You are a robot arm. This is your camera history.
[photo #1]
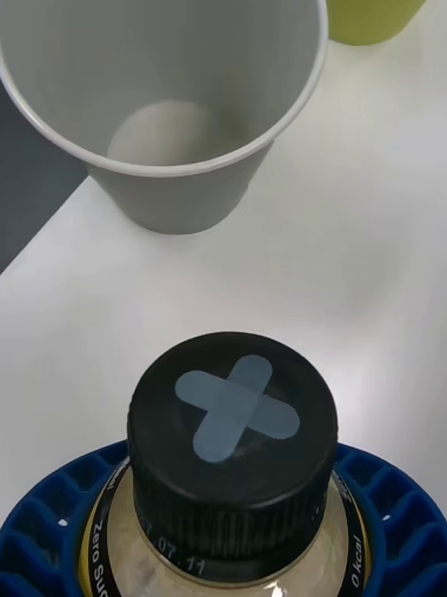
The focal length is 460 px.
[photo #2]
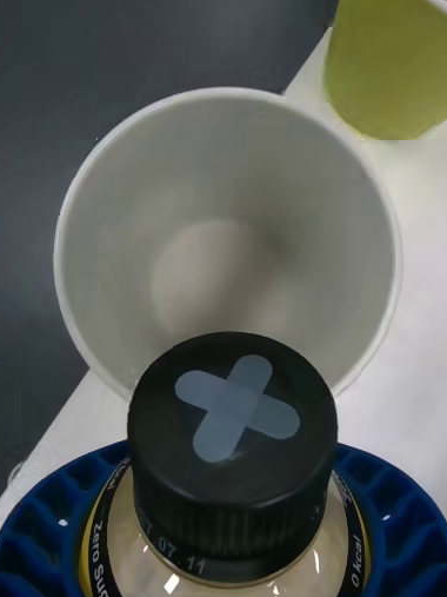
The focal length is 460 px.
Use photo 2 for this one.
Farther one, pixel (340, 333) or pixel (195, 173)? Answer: pixel (195, 173)
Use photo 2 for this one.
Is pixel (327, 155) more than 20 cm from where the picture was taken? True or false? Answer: true
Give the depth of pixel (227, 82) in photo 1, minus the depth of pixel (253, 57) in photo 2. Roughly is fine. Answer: -86 cm
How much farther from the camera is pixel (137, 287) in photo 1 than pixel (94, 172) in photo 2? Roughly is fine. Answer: 20 cm
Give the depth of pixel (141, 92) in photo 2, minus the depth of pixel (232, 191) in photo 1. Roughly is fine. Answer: 93 cm
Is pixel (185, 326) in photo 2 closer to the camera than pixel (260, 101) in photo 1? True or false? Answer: false
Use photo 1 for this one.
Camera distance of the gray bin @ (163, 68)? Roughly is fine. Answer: 46 cm
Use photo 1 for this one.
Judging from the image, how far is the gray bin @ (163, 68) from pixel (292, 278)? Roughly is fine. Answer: 25 cm
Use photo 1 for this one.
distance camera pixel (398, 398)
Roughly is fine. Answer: 48 cm
